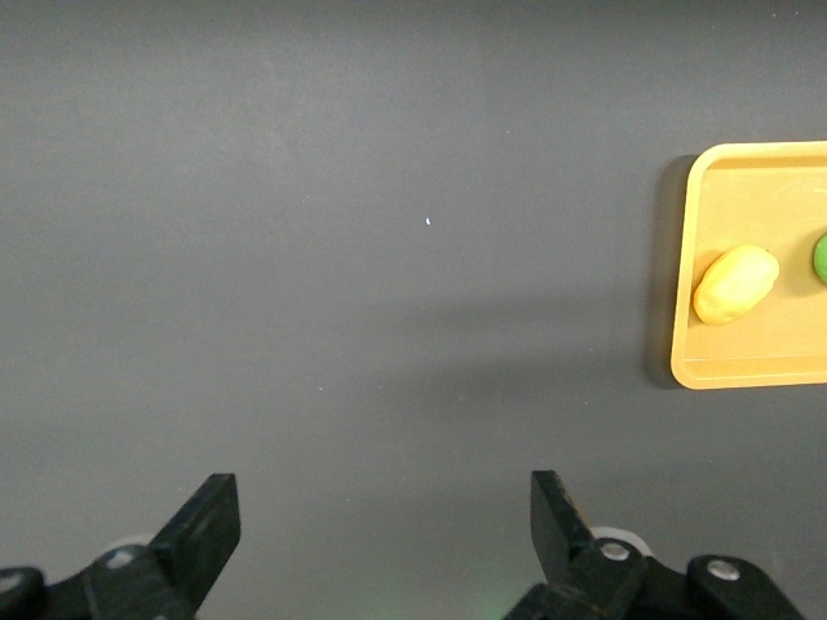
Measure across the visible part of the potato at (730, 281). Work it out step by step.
Actual size: about 5.9 cm
Edge pixels: (712, 263), (754, 305)
Apparent size = sqrt((754 - 712)^2 + (305 - 263)^2) = 59 px
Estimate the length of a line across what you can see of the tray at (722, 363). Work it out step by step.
Actual size: about 26.9 cm
Edge pixels: (748, 144), (748, 386)
Apparent size = 386 - 144 = 242 px
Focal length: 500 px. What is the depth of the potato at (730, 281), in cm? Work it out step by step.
Distance from the camera = focal length * actual size / apparent size = 500 * 5.9 / 59 = 50.0 cm
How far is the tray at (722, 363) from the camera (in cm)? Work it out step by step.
Distance from the camera = focal length * actual size / apparent size = 500 * 26.9 / 242 = 55.6 cm
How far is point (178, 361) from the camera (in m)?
0.553
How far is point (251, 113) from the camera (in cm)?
49.6
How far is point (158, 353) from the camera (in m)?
0.550
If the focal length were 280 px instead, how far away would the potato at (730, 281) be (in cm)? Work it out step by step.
Distance from the camera = focal length * actual size / apparent size = 280 * 5.9 / 59 = 28.0 cm
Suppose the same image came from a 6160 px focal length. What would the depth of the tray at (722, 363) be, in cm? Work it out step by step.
Distance from the camera = focal length * actual size / apparent size = 6160 * 26.9 / 242 = 684.7 cm
